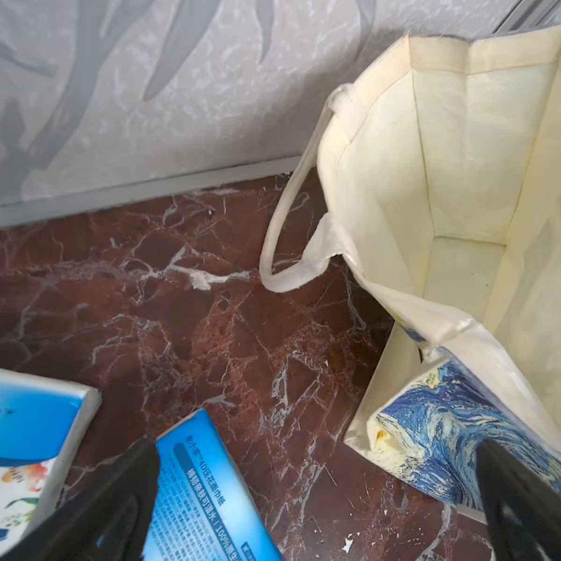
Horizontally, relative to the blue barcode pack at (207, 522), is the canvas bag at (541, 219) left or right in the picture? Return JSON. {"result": "right"}
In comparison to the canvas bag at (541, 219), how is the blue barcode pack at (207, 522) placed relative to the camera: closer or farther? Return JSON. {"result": "closer"}
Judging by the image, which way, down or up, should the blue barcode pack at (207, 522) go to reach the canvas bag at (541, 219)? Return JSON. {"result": "up"}
